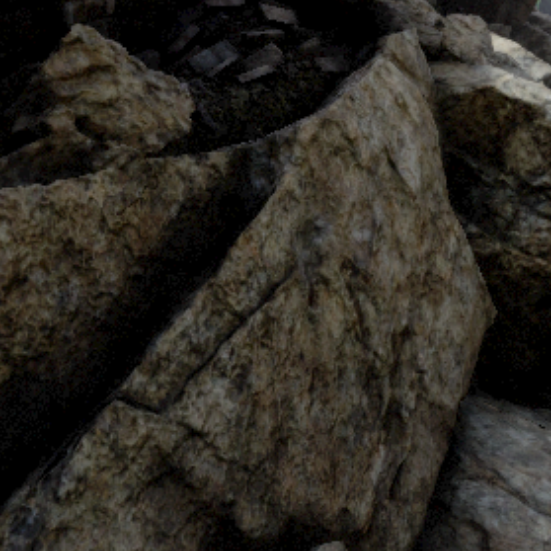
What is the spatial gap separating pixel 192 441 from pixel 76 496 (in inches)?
56.6

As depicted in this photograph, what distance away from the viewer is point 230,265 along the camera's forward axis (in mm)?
7464

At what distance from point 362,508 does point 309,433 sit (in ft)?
5.26

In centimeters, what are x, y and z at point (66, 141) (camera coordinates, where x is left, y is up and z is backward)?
(221, 140, -667)

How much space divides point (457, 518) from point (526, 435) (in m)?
2.38

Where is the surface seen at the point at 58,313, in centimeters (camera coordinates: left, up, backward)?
(218, -39, -627)

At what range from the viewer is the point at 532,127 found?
13.8 metres

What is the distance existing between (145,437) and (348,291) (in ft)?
12.8

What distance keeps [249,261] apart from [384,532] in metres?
4.45

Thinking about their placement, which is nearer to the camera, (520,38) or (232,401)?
(232,401)

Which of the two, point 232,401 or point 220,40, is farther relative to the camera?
point 220,40

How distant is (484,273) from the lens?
13392 millimetres

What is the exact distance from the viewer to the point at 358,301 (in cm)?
899

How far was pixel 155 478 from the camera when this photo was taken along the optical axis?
240 inches

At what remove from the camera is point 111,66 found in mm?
7263

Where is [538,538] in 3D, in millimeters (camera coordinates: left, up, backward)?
(-4156, -4182, -9925)

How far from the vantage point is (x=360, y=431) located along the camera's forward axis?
888cm

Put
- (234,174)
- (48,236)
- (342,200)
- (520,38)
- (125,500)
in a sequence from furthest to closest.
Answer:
(520,38) → (342,200) → (234,174) → (48,236) → (125,500)

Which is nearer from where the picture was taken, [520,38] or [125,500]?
[125,500]

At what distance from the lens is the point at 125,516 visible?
225 inches

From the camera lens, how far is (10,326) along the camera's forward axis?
5.75m

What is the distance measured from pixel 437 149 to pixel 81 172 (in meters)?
7.44

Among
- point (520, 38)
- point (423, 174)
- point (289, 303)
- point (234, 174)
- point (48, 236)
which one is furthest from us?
point (520, 38)
